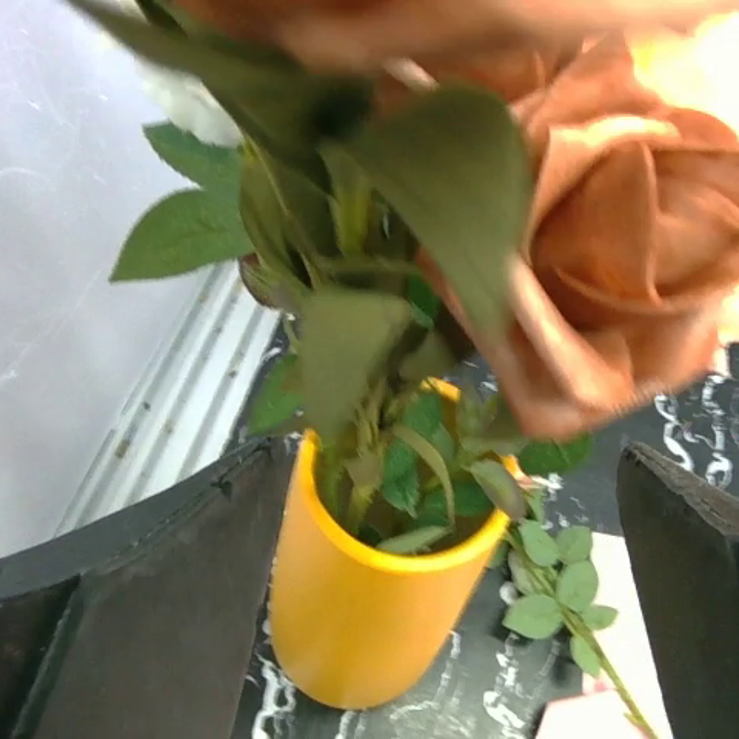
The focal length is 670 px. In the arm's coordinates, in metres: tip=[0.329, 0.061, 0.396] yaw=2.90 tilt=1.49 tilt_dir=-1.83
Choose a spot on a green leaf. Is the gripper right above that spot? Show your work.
Green leaf: at (187, 234)
Going straight down, the gripper lands at: (350, 703)
Offset right in the image: about -0.066 m
Offset up in the image: about 0.048 m
Image right, in the arm's axes = (cos(yaw), sin(yaw)) = (cos(2.90), sin(2.90)) = (-0.971, 0.239)
Image up, in the arm's axes = (-sin(yaw), cos(yaw)) = (-0.239, -0.971)
Move = offset right * image right + offset up * image up = -0.066 * (-0.971, 0.239) + 0.048 * (-0.239, -0.971) = (0.053, -0.062) m
New position = tip + move = (0.329, 0.061) + (0.053, -0.062) = (0.382, -0.001) m
Distance to move = sqrt(0.053^2 + (-0.062)^2) = 0.082 m
Lined up (within 0.02 m)? 0.082 >= 0.02, so no
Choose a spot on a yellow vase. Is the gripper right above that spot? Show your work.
Yellow vase: at (364, 607)
Going straight down, the gripper lands at: (350, 703)
Offset right in the image: about -0.007 m (as if seen from straight overhead; perspective puts the point's pixel right of the landing spot)
Offset up in the image: about 0.010 m
Image right, in the arm's axes = (cos(yaw), sin(yaw)) = (cos(2.90), sin(2.90)) = (-0.971, 0.239)
Image up, in the arm's axes = (-sin(yaw), cos(yaw)) = (-0.239, -0.971)
Move = offset right * image right + offset up * image up = -0.007 * (-0.971, 0.239) + 0.010 * (-0.239, -0.971) = (0.004, -0.011) m
New position = tip + move = (0.329, 0.061) + (0.004, -0.011) = (0.333, 0.050) m
Distance to move = sqrt(0.004^2 + (-0.011)^2) = 0.012 m
Lined up (within 0.02 m)? 0.012 < 0.02, so yes
